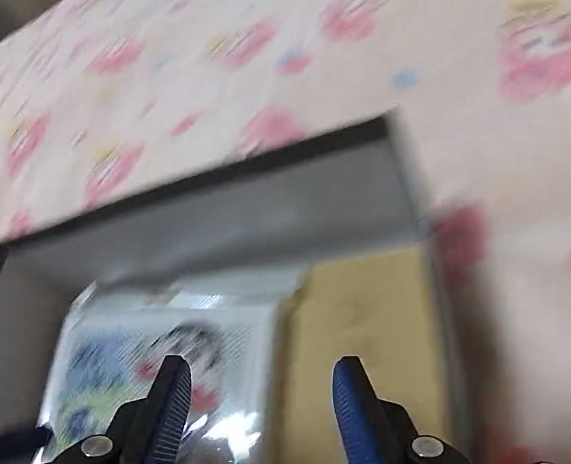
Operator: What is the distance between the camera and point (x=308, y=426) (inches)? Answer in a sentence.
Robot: I'd say 8.0 inches.
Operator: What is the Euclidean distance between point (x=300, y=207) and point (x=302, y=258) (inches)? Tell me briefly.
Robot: ~1.8 inches
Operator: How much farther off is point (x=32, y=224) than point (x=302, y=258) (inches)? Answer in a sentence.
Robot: Point (x=32, y=224) is farther by 5.7 inches.
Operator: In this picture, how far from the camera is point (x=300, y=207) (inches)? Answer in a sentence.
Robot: The depth is 9.5 inches.
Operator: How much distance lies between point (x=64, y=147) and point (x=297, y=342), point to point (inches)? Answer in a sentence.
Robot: I'd say 15.9 inches.
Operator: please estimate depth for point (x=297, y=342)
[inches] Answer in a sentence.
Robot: It's about 9.1 inches away.
